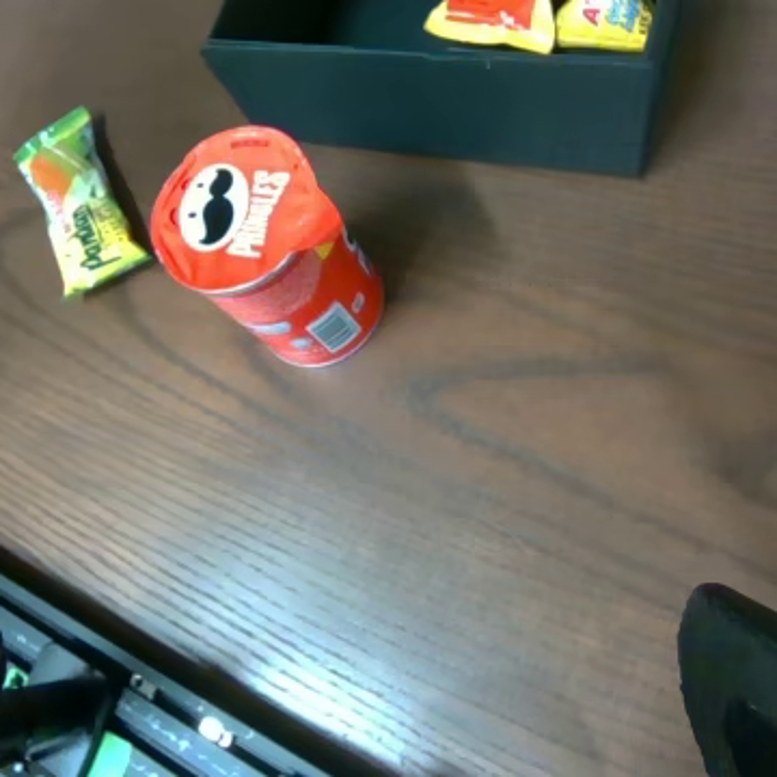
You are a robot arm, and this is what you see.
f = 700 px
<question>How much distance separates the camera from the yellow Apollo packet at (592, 33)?</question>
<answer>12.7 inches</answer>
<question>width check, the red can vs 1 inch: is it wider</question>
<answer>yes</answer>
<question>What's the physical length of the red can?</question>
<answer>4.5 inches</answer>
<question>What's the depth of the green packet at (100, 255) in this frame?</question>
<answer>15.5 inches</answer>
<question>please estimate depth for the red can</question>
<answer>10.3 inches</answer>
